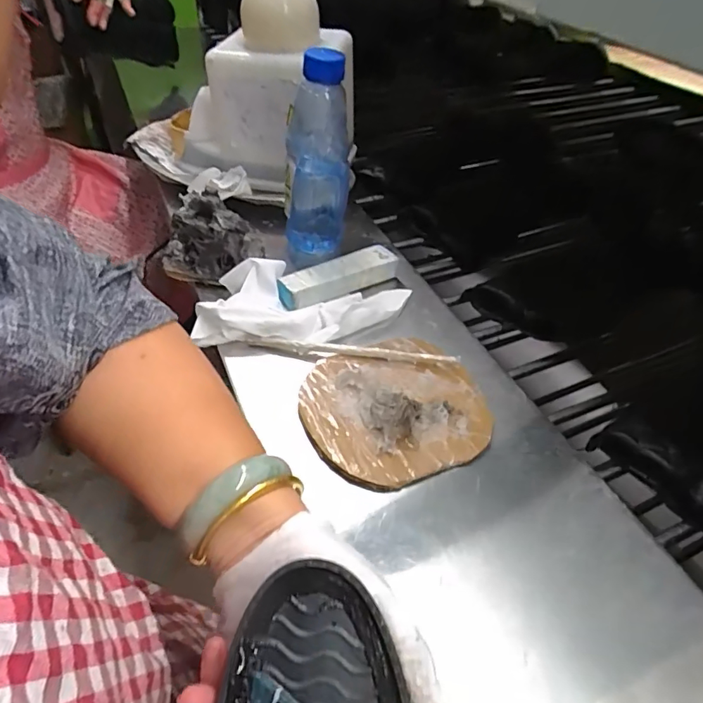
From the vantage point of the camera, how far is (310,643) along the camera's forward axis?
0.202 metres

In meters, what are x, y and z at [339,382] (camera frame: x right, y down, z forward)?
(-0.010, 0.027, 0.435)

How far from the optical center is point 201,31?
1434 millimetres

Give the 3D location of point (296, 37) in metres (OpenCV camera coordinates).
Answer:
(-0.070, -0.404, 0.643)

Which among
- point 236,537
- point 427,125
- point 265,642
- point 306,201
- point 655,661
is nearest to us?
point 265,642

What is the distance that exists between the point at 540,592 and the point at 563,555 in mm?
29

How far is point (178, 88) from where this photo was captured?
108.2 centimetres

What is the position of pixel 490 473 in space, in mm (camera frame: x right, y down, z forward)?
(108, 94, 388)

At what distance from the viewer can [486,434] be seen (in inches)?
15.88

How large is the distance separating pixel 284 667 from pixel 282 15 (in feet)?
2.220

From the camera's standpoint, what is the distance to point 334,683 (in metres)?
0.198

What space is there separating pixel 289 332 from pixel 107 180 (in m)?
0.730

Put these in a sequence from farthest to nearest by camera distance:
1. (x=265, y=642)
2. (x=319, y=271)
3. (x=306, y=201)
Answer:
(x=306, y=201) > (x=319, y=271) > (x=265, y=642)

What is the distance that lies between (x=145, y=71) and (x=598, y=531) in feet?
3.969

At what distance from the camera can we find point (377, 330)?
0.506 metres

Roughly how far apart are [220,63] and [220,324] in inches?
12.77

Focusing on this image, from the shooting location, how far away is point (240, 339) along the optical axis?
1.562ft

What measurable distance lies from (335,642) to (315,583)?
0.078 feet

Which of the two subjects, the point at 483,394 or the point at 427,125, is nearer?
the point at 483,394

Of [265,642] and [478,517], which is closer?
[265,642]

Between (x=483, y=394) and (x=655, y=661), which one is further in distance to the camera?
(x=483, y=394)

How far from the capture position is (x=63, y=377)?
0.805ft

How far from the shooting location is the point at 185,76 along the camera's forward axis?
41.78 inches
